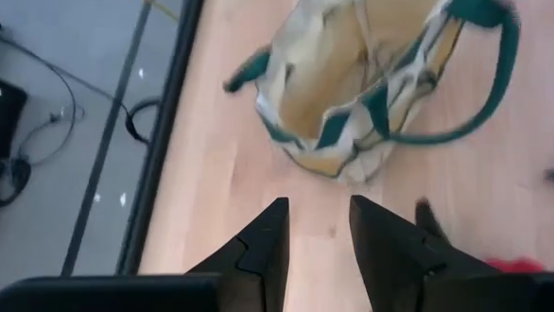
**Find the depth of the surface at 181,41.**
Roughly 47.7cm.

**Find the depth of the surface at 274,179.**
Roughly 37.8cm.

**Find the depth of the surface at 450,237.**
Roughly 29.6cm.

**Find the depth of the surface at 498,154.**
Roughly 30.3cm.

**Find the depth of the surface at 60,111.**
Roughly 187.4cm.

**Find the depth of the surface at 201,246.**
Roughly 38.3cm.

